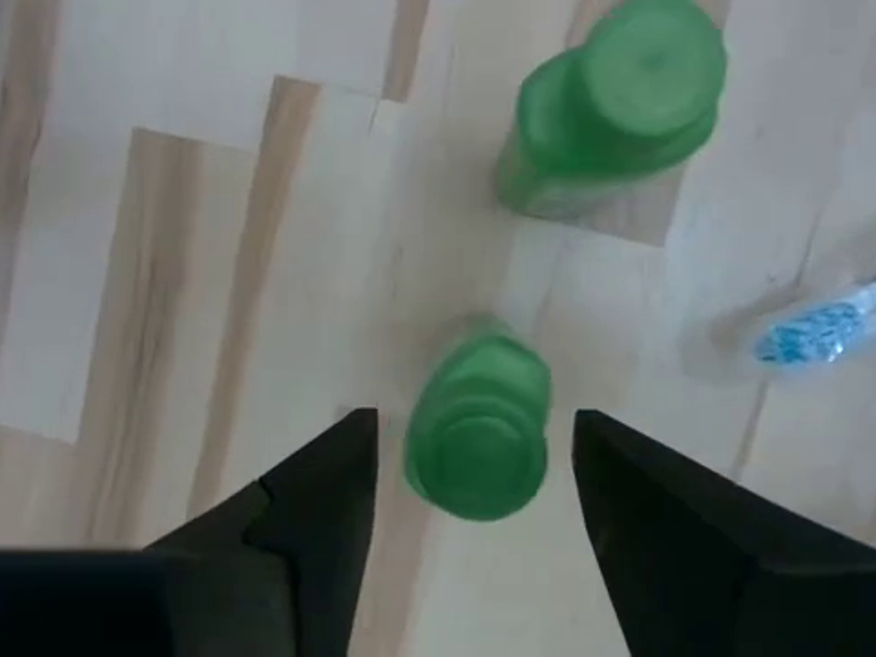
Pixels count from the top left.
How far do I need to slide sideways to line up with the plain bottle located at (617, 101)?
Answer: 1.9cm right
